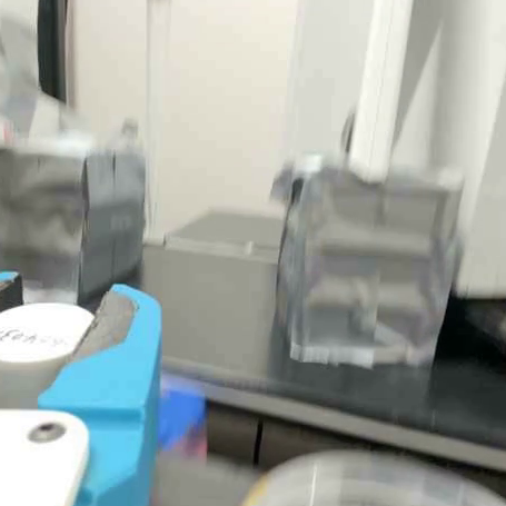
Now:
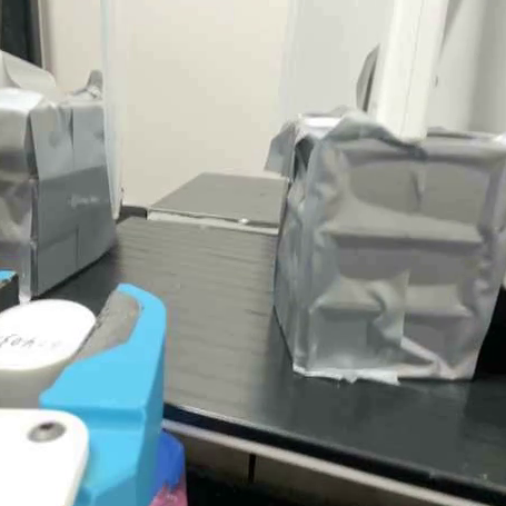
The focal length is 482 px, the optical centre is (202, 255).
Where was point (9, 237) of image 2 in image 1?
[64, 250]
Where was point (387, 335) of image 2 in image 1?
[364, 323]
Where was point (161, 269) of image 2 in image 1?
[182, 281]
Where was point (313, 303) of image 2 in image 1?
[306, 299]
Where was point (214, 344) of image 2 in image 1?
[228, 335]
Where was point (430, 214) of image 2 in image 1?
[393, 231]
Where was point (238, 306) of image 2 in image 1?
[247, 309]
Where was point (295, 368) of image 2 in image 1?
[292, 350]
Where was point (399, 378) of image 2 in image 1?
[374, 360]
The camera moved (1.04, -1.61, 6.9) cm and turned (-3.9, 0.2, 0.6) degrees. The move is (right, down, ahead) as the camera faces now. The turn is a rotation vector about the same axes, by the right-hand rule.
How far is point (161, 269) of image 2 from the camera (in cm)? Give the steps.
In image 1: (182, 281)
Lens distortion: small
Corrected for the turn = (182, 281) rotated by (3.9, -0.2, -0.6) degrees = (180, 248)
Parallax in y = 248 − 269 = -21 px
Pixels from centre = 248 − 255 = -7 px
Depth = (focal length × move down − pixels from centre × move ahead) / parallax = (482 × (-1.61) − (-7) × 6.9) / (-21) = (-776.02 − (-48.3)) / (-21) = -727.72 / (-21) = 34.7 cm
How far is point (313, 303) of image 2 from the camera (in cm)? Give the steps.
In image 1: (306, 299)
Lens distortion: small
Corrected for the turn = (306, 299) rotated by (3.9, -0.2, -0.6) degrees = (304, 265)
Parallax in y = 265 − 303 = -38 px
Pixels from centre = 265 − 255 = 10 px
Depth = (focal length × move down − pixels from centre × move ahead) / parallax = (482 × (-1.61) − 10 × 6.9) / (-38) = (-776.02 − 69) / (-38) = -845.02 / (-38) = 22.2 cm
